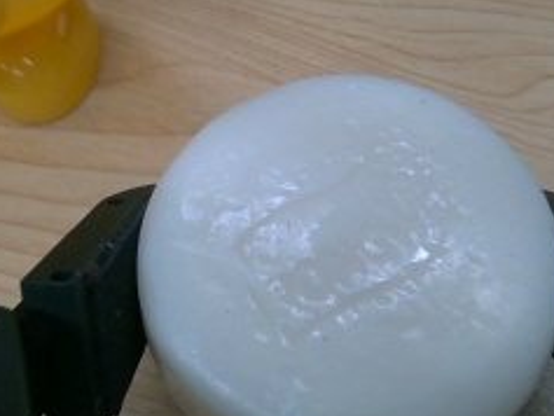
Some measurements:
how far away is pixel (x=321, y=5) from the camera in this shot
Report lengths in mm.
Its depth is about 147 millimeters.
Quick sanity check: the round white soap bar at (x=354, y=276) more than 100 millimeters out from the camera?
no
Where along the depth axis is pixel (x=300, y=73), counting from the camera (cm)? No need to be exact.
I'd estimate 14 centimeters.
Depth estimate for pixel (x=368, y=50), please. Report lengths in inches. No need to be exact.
It's 5 inches away.
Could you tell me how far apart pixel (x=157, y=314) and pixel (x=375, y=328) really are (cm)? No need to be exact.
Somewhere around 3 centimeters.
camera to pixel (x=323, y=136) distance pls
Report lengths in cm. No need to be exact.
It's roughly 8 centimeters from the lens.
